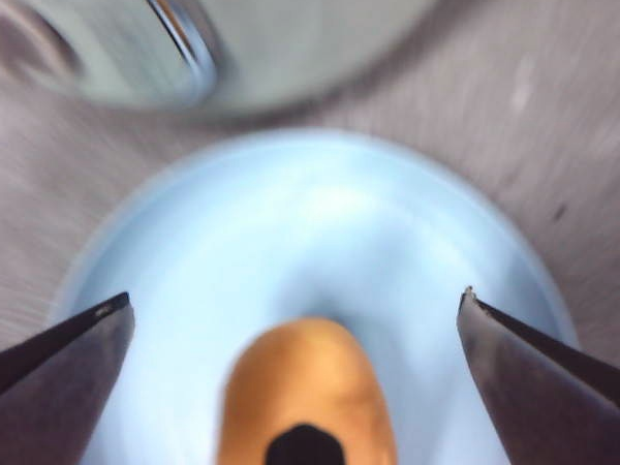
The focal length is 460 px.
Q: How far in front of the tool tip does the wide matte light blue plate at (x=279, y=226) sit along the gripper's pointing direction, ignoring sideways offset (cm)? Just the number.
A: 7.8
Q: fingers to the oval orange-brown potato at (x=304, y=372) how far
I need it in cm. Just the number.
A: 2.3
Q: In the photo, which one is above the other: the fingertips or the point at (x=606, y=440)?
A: the fingertips
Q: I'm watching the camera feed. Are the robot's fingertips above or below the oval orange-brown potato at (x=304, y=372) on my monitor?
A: above
